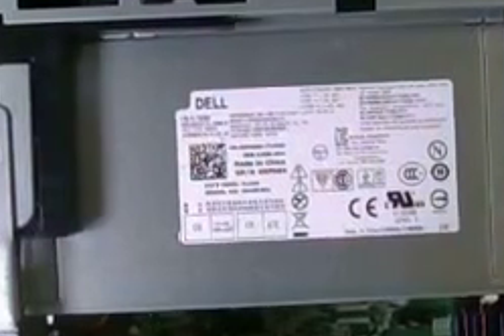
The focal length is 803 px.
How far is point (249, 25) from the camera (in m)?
0.221
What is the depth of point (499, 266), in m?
0.225
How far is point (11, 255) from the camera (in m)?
0.209
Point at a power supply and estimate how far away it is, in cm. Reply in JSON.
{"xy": [274, 174], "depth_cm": 22.4}
